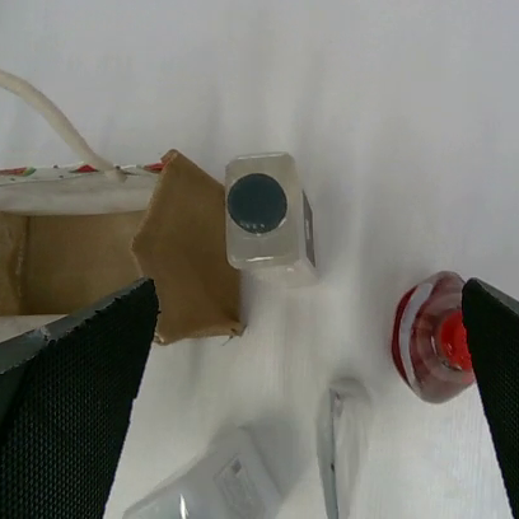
Question: Fingertips to the bag located at (27, 239), what's the distance?
Answer: About 16.8 inches

Question: Relative to the hand, does the pale square bottle fall on the left or right?
Answer: Left

Question: What is the depth gap between the gripper fingertips and the pale square bottle, along the approach direction only?
Answer: About 4.5 inches

